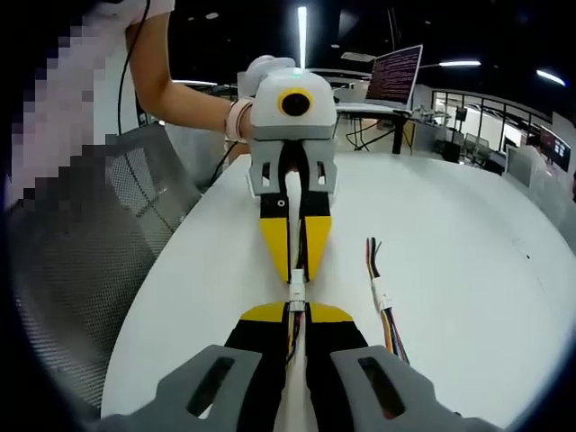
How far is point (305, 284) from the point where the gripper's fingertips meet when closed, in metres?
0.04

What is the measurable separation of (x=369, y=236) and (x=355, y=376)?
19.7 cm

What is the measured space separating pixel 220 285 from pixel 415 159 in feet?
2.13

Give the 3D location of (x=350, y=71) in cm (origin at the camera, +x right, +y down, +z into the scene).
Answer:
(164.7, -434.3, 414.5)

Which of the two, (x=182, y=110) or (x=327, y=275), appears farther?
(x=182, y=110)

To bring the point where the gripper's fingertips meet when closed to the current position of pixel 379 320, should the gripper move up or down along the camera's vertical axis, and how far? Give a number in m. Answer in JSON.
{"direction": "down", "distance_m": 0.028}

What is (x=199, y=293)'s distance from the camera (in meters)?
0.16

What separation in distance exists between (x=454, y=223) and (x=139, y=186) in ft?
1.61

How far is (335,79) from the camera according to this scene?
440.8 centimetres

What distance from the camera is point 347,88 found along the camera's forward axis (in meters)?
4.42

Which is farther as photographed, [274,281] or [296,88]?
[274,281]

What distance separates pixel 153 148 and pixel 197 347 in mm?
299

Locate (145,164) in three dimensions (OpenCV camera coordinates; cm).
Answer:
(-23.1, -8.7, 22.0)

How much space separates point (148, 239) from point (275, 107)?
23.4 cm

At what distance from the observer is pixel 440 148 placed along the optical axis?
351.0 cm

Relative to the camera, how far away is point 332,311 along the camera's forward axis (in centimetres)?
8.9

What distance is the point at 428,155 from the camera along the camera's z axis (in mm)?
3401

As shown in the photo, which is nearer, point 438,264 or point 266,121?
point 266,121

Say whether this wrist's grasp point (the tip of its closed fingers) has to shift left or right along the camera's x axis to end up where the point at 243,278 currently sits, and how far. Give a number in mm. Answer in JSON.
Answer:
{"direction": "left", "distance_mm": 60}

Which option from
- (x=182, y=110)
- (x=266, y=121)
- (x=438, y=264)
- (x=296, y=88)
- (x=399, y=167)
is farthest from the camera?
(x=399, y=167)

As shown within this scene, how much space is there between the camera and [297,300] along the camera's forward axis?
0.12 metres

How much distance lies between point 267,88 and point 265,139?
5.5 cm

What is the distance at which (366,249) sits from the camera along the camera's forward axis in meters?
0.20

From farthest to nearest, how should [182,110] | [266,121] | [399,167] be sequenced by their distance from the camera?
[399,167]
[182,110]
[266,121]

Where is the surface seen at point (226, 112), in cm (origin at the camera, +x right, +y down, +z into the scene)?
(-9.5, -15.0, 22.5)

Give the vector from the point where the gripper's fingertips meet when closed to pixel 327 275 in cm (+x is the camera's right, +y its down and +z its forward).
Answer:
(2.0, -0.2, 4.8)

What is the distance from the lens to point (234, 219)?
0.26 m
